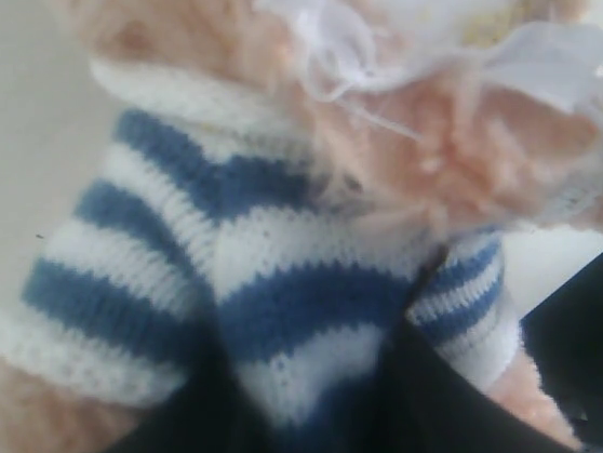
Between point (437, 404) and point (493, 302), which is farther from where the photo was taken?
point (493, 302)

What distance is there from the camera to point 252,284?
0.08 meters

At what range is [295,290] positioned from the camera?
8.3 cm

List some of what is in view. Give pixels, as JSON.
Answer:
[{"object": "teddy bear", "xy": [496, 150]}]

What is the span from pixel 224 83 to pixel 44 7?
0.10 meters

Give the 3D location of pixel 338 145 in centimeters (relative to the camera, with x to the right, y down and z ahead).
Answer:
(0.6, -1.3, 8.7)

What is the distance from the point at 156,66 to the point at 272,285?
0.04 meters

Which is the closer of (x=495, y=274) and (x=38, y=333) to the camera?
(x=38, y=333)

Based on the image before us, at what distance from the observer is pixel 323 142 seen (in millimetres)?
86

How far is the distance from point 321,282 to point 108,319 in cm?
3.3

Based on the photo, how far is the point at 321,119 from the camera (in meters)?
0.09

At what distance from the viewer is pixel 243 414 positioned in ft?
0.24

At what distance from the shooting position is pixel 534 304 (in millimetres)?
303

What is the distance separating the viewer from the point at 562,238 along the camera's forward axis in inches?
11.36

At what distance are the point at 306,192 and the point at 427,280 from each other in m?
0.03

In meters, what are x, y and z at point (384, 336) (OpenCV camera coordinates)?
(0.014, 0.018, 0.089)

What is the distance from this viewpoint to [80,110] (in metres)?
0.17

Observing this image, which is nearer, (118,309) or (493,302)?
(118,309)
